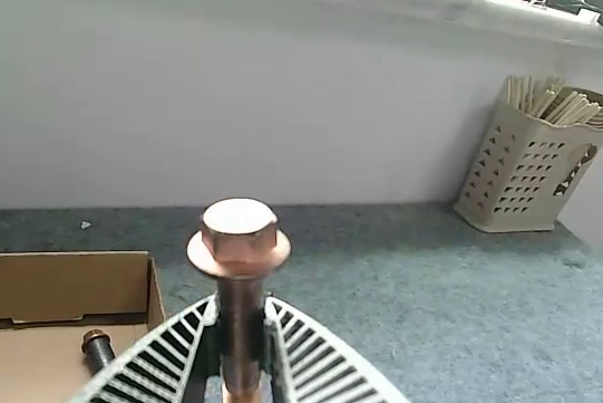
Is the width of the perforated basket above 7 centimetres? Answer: yes
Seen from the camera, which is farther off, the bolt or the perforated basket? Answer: the perforated basket
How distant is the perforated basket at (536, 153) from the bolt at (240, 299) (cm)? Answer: approx 61.3 centimetres
